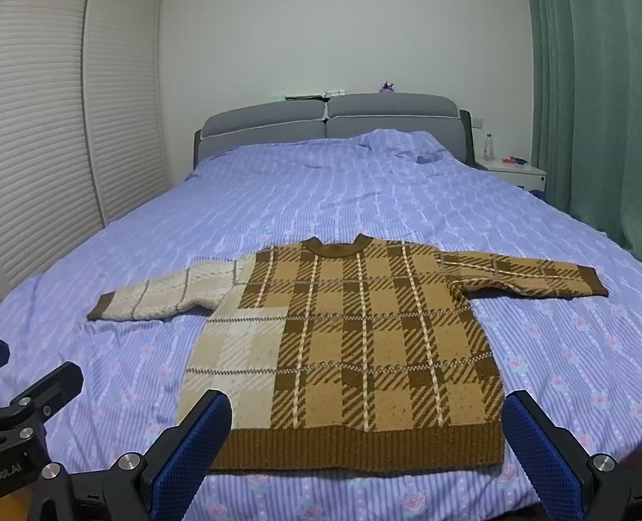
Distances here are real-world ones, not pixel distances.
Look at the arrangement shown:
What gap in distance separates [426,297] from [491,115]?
2.20 metres

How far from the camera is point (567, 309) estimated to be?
38.4 cm

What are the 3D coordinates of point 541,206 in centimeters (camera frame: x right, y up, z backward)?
(65.0, 18.2, -81.2)

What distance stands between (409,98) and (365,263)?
1.82m

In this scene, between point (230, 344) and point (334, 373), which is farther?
point (230, 344)

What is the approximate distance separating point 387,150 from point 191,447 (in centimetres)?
159.6

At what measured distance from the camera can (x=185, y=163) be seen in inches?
94.74

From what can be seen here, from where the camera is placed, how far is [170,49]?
202.6 centimetres

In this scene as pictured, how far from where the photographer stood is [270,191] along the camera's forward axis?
42.62 inches

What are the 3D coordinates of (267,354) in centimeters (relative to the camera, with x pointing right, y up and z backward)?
(-6.5, -11.1, -37.7)

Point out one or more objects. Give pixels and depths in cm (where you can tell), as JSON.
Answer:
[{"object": "sweater", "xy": [361, 332], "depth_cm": 39.8}, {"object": "purple striped bed cover", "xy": [574, 364], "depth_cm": 29.8}, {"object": "green curtain", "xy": [616, 88]}, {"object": "grey headboard", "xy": [330, 121], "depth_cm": 197.7}, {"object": "brown sleeve", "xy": [527, 275], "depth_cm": 46.8}]

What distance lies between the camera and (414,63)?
6.406ft

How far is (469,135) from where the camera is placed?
189.7 cm

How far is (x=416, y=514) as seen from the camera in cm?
22.2

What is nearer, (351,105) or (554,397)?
(554,397)

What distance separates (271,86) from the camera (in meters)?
2.14

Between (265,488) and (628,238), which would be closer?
(265,488)

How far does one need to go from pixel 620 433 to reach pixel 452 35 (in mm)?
2493
